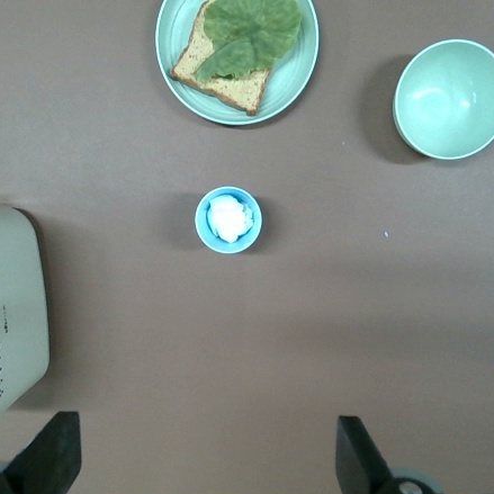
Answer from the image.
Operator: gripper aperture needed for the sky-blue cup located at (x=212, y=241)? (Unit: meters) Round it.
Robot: 0.08
